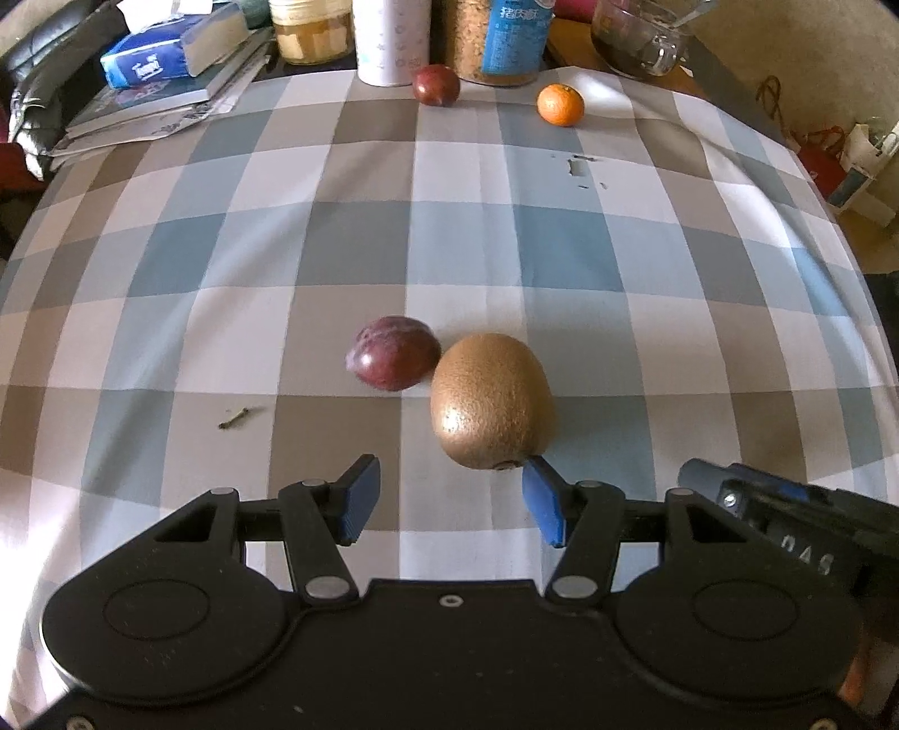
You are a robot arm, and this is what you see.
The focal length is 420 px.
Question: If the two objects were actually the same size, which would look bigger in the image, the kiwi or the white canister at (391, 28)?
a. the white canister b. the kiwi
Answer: b

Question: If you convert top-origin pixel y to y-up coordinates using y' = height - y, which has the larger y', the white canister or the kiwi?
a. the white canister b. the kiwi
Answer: a

